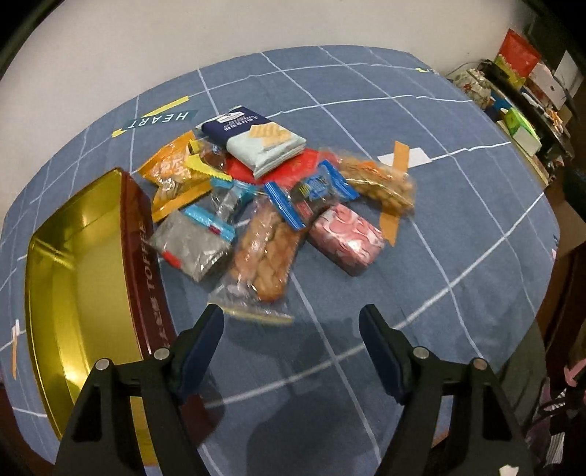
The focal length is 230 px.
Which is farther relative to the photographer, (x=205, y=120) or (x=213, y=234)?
(x=205, y=120)

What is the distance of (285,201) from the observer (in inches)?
6.25

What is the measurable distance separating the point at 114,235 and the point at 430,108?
47.0cm

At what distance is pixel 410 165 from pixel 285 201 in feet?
0.512

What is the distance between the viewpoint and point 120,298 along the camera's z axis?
0.157 m

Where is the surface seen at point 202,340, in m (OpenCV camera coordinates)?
(-0.040, 0.041, 0.089)

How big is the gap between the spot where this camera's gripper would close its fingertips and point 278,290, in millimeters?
19

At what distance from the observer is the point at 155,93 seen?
276 millimetres

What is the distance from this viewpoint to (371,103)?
10.00 inches

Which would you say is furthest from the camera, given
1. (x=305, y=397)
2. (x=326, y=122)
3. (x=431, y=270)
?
(x=326, y=122)

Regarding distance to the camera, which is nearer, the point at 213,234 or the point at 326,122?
the point at 213,234

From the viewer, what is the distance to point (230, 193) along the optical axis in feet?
0.548

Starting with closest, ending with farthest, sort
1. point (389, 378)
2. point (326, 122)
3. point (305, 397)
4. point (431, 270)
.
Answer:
point (389, 378) < point (305, 397) < point (431, 270) < point (326, 122)

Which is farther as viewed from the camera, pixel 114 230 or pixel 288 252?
pixel 114 230

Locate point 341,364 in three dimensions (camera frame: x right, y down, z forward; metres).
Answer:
(0.035, 0.083, 0.145)

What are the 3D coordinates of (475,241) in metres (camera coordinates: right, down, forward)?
(0.194, -0.008, 0.181)

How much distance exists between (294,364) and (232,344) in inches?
1.84

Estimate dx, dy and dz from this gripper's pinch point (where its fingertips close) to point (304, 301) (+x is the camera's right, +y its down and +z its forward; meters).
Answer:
(0.010, 0.004, 0.031)

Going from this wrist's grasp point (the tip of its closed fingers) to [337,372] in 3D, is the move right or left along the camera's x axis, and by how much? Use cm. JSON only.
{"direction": "right", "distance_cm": 3.3}

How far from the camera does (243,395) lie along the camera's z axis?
13.6cm

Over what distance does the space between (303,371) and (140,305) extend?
120 mm

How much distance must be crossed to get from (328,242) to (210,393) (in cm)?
14.4

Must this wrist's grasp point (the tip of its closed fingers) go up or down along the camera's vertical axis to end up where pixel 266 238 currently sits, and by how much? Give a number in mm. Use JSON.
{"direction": "up", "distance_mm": 42}

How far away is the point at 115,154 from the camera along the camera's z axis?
0.223m

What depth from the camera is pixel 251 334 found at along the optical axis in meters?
0.153

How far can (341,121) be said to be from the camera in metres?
0.234

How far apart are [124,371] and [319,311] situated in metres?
0.131
